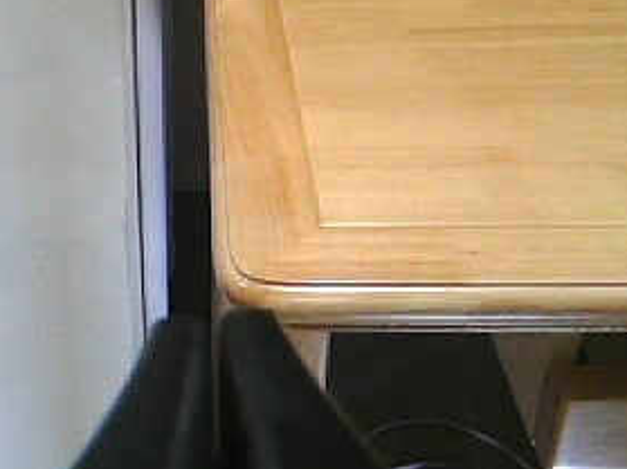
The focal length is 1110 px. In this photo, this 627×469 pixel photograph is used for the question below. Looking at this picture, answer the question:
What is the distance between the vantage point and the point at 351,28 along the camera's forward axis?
66.9 cm

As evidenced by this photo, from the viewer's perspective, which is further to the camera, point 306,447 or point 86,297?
point 86,297

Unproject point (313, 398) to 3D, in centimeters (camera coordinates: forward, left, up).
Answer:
(9.9, 0.0, -1.4)

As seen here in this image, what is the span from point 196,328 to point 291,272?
35.4 cm

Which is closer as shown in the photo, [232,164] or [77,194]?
[232,164]

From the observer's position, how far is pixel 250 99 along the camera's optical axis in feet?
1.931

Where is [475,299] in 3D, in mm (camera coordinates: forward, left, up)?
(469, -65, -26)

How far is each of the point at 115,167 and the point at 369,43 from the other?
0.691 ft

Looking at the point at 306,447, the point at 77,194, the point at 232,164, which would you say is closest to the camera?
the point at 306,447

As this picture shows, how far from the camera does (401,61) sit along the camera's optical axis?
63.4 centimetres

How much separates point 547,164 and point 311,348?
154mm

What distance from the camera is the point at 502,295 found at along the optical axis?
47.0 cm

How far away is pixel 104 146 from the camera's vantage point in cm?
74.6

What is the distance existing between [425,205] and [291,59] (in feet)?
0.512

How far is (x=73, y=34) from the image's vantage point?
695mm

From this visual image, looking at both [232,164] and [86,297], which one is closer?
[232,164]

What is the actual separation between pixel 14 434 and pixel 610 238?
0.555m

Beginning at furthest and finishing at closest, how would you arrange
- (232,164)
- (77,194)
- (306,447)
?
(77,194), (232,164), (306,447)

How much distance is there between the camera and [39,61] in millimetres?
703

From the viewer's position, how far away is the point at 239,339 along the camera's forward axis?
0.365ft

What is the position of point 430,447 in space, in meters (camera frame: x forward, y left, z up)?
(1.268, -0.125, -0.230)

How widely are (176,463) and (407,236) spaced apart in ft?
1.345

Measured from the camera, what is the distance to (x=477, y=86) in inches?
24.16
